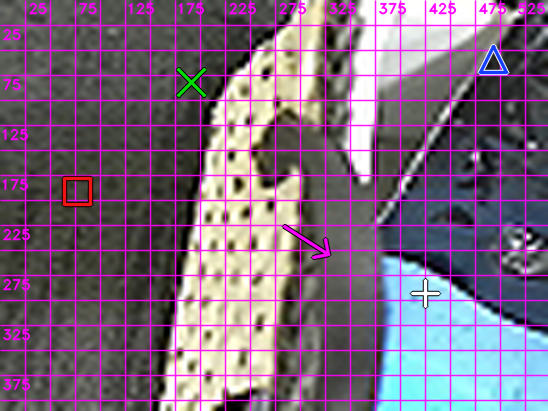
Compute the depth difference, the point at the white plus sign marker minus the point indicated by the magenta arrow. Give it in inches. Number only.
5.0
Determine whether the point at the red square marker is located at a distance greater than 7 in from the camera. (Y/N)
Y
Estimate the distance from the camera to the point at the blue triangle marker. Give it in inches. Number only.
7.8
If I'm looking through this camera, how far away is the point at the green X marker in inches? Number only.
12.8
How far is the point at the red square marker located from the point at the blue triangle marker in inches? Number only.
8.9
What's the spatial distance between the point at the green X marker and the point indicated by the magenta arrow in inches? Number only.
9.3
